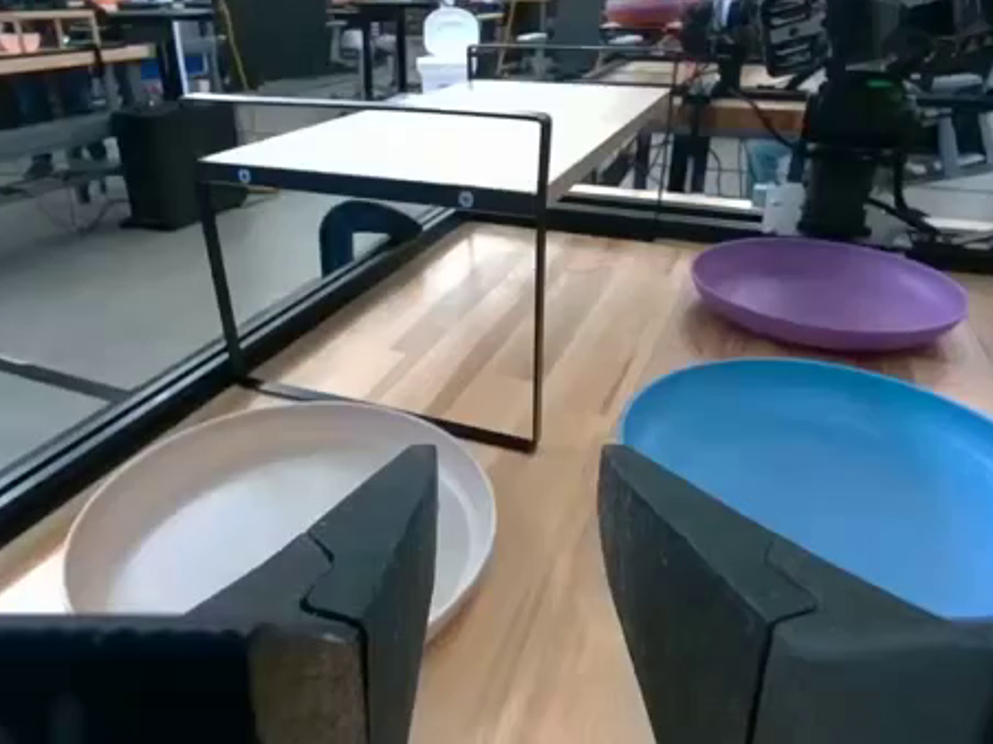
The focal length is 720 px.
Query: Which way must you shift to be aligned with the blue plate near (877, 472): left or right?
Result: right
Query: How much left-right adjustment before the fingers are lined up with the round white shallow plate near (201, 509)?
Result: Roughly 13.9 centimetres left.
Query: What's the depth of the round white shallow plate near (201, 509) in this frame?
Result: Maybe 35.0 centimetres.
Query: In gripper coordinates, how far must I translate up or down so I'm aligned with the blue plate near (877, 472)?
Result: Move 12.5 centimetres down.
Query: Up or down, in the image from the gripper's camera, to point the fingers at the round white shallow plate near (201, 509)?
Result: Camera frame says down.
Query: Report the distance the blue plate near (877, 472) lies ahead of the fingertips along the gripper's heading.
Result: About 22.3 centimetres along the axis.
